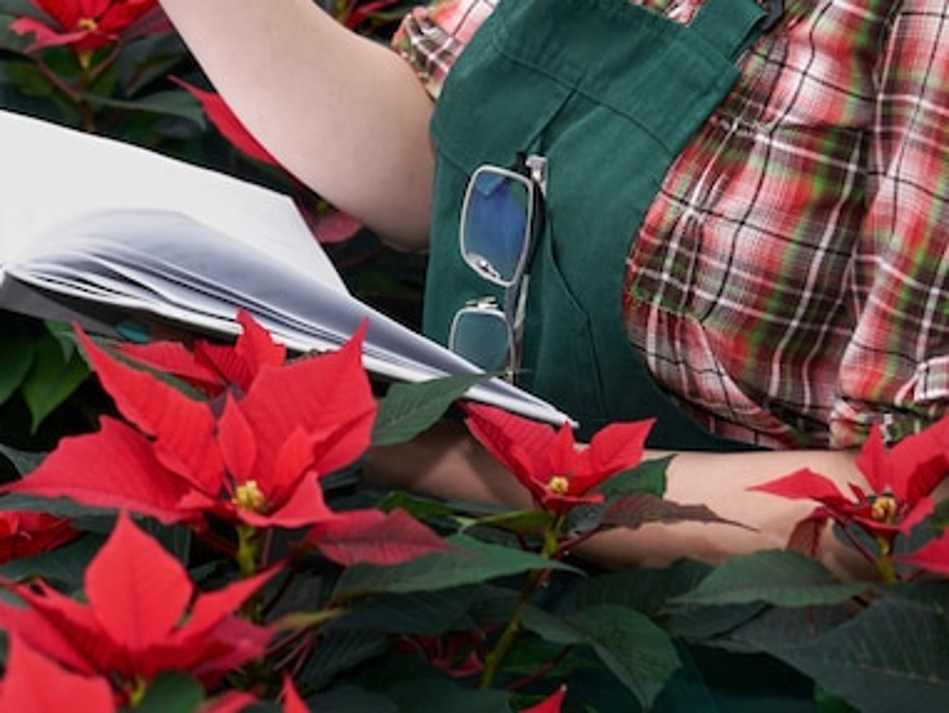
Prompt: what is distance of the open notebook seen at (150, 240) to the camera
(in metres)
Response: 1.69

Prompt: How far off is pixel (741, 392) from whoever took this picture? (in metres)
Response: 1.77

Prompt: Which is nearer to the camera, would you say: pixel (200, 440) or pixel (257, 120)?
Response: pixel (200, 440)

